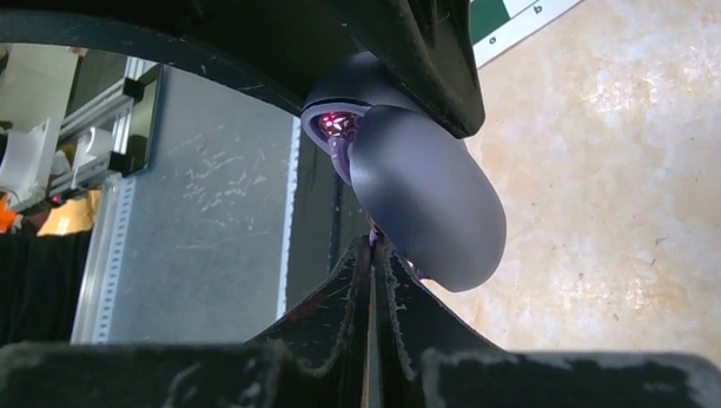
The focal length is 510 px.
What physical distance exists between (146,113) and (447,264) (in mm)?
714

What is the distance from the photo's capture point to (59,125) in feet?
3.129

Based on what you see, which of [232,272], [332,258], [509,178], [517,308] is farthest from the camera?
[232,272]

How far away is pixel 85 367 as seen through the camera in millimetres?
34

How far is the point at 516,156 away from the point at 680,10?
12.6 cm

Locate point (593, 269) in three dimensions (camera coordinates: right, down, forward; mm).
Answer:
(131, 37, 282)

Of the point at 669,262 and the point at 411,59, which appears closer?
the point at 411,59

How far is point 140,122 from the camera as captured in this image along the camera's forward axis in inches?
29.45

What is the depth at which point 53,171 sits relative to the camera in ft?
3.075

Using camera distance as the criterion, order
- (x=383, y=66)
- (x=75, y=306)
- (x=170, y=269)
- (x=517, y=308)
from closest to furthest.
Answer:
(x=383, y=66) < (x=517, y=308) < (x=170, y=269) < (x=75, y=306)

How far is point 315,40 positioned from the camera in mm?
141

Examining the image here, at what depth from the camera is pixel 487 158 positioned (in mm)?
346

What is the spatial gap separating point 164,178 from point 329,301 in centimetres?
62.2

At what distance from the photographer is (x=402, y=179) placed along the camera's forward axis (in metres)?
0.109

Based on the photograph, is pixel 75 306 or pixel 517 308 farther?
pixel 75 306

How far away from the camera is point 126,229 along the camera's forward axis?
2.329 feet

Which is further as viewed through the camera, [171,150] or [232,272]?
[171,150]

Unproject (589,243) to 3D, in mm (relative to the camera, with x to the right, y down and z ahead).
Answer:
(132, 23, 286)

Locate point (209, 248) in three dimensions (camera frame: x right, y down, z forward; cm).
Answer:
(-16.0, 4.6, 55.5)

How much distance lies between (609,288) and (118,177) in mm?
690

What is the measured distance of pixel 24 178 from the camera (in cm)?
91.4

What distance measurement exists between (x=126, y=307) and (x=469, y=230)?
0.638m

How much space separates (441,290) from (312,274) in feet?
0.418
